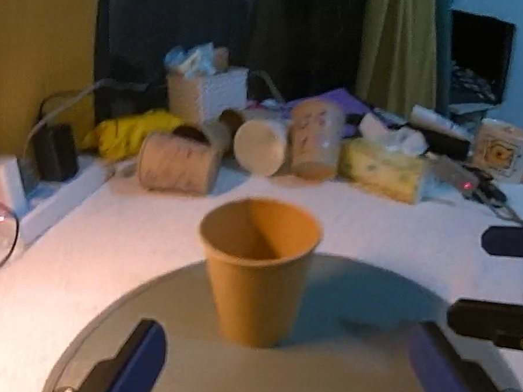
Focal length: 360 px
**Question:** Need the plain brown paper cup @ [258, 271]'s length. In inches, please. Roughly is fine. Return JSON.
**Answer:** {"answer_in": 4}

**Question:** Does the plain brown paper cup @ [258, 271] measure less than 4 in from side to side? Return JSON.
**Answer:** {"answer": true}

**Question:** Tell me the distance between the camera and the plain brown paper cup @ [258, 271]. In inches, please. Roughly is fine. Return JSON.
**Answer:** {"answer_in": 7}

